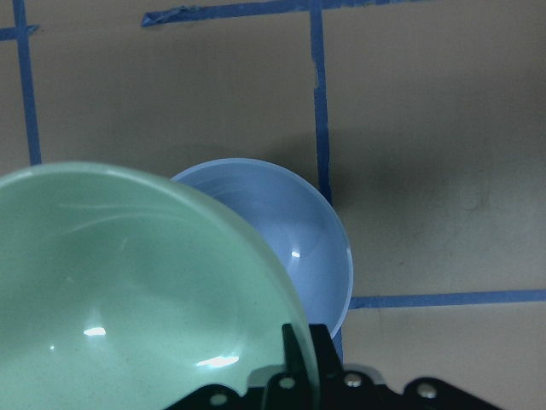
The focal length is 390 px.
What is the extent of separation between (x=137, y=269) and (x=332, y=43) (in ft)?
0.73

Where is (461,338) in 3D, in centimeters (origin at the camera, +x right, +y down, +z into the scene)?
(14.8, 10.8, 31.6)

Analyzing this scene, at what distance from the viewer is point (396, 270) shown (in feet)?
1.03

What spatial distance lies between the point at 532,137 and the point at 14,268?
340 mm

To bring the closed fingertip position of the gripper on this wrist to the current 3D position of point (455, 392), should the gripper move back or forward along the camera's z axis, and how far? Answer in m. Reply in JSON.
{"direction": "back", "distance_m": 0.055}

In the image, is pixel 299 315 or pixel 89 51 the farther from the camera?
pixel 89 51

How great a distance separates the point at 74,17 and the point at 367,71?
23.1 centimetres

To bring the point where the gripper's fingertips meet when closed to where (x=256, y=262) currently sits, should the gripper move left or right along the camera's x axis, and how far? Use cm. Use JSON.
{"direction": "left", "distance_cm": 2.0}

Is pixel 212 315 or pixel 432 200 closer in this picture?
pixel 212 315

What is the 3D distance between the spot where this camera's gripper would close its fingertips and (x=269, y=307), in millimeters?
22

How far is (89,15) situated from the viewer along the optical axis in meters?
0.31

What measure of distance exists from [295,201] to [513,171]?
0.563 feet

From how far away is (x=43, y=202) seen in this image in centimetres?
14.4

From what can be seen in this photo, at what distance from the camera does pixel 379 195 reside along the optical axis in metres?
0.31

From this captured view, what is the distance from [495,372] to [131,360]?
28.7 centimetres

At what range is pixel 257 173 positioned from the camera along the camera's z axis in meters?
0.27

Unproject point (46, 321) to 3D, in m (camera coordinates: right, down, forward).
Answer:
(-0.097, 0.050, 0.166)

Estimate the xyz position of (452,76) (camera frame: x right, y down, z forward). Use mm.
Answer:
(133, -97, 298)

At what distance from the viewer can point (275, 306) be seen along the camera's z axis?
0.519 ft

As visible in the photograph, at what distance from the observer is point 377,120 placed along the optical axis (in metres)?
0.30

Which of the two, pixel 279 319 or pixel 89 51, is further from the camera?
pixel 89 51

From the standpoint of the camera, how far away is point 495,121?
0.30 m

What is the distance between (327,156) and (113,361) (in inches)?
8.01

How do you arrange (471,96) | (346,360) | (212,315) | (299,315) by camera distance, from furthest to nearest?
(346,360) > (471,96) > (212,315) > (299,315)

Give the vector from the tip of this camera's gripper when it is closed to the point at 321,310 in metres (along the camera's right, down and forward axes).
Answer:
(0.020, 0.016, 0.118)

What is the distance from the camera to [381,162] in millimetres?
306

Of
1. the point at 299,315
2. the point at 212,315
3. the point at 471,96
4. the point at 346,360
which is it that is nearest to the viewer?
the point at 299,315
